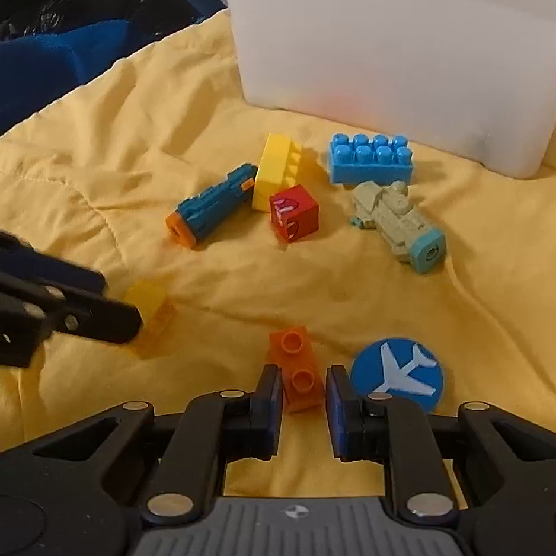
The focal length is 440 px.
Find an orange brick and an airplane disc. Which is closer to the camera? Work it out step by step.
Orange brick: at (297, 368), depth ≈ 15.2 cm
Airplane disc: at (398, 367), depth ≈ 17.7 cm
Compare the depths: 15.2 < 17.7
Answer: orange brick
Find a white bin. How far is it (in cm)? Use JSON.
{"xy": [403, 53], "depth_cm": 24.7}
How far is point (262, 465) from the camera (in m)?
0.162
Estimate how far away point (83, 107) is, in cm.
32.7
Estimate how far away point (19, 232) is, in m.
0.251
